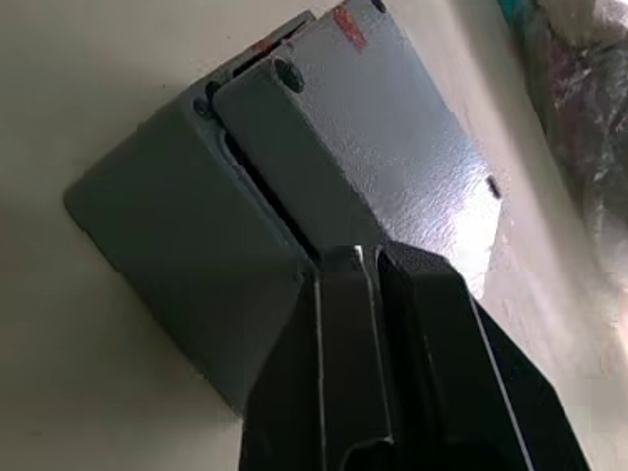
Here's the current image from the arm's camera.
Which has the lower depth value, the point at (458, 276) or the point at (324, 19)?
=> the point at (458, 276)
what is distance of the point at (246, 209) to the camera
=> roughly 0.112 meters
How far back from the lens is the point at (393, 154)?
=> roughly 0.123 meters
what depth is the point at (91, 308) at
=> roughly 0.121 meters
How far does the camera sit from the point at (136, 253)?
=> roughly 0.125 meters
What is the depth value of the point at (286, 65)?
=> roughly 0.109 meters
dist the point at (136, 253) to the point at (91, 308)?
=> roughly 0.013 meters
